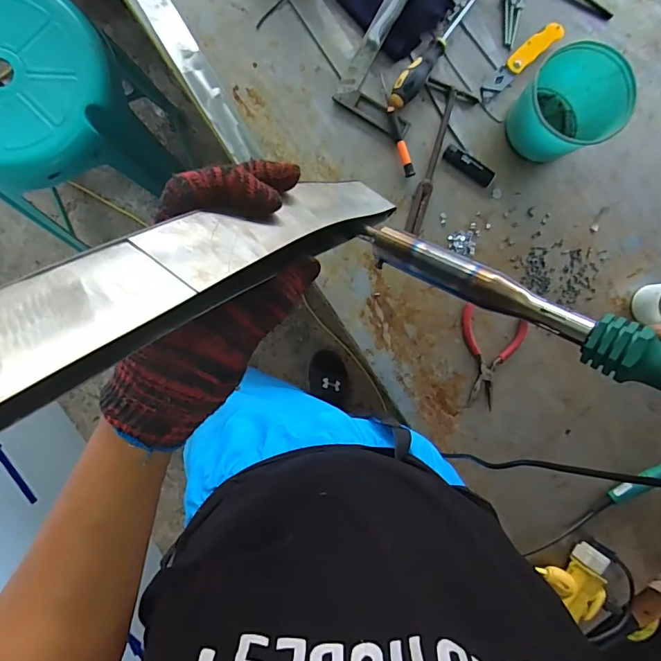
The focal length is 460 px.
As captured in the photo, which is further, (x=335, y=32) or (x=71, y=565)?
(x=335, y=32)

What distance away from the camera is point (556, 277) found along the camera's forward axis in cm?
69.1

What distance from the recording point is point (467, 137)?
661 mm

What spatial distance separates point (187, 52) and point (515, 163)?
479 millimetres

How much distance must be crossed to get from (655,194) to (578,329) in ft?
2.05

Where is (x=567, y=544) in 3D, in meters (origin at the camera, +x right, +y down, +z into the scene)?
(0.365, 0.329, 0.713)

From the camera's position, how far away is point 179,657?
233 mm

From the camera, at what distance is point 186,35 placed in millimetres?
614

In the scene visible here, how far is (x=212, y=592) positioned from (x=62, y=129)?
659 mm

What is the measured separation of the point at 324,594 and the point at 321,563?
0.065 ft

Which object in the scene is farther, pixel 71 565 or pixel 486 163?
pixel 486 163

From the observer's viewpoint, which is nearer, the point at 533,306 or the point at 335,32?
the point at 533,306

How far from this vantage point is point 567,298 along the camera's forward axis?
0.69m

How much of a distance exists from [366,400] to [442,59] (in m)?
0.99

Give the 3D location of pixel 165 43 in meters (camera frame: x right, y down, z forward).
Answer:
(-0.216, -0.376, 0.607)

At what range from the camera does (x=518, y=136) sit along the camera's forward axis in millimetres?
639

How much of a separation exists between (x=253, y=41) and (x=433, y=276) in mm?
522

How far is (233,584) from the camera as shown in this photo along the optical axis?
0.28 m

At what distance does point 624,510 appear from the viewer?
0.72m

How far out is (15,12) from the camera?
64.7 cm

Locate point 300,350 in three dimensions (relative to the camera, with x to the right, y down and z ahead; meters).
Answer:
(-0.092, 0.063, 1.420)

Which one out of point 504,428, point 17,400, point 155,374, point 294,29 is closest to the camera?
point 17,400

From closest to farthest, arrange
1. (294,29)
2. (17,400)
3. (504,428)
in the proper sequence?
(17,400), (294,29), (504,428)
